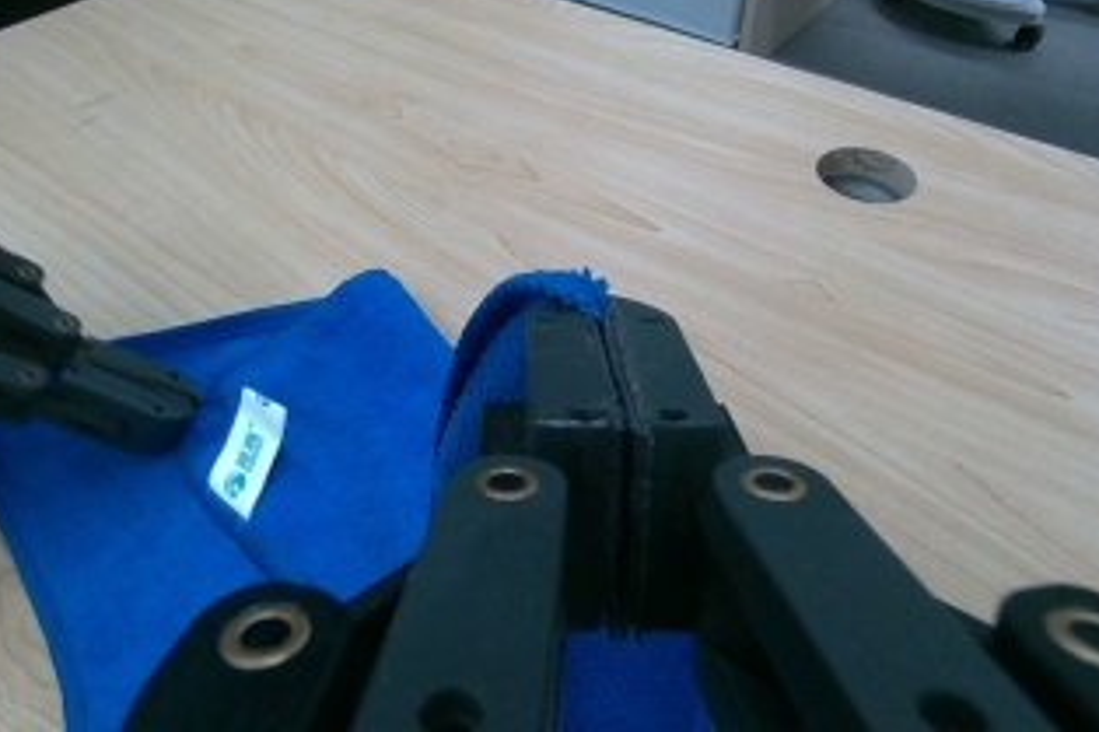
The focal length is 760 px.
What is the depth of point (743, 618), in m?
0.065
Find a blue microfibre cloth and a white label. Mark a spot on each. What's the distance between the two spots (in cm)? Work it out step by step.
Blue microfibre cloth: pixel (134, 548), depth ≈ 24.7 cm
White label: pixel (246, 457), depth ≈ 26.3 cm
Gap across the image ≈ 4.1 cm
Depth gap = 26.3 - 24.7 = 1.6 cm
Distance = sqrt(gap across the image^2 + depth gap^2) = sqrt(4.1^2 + 1.6^2) = 4.4 cm
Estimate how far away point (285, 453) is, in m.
0.266
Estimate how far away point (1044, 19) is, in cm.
176.5
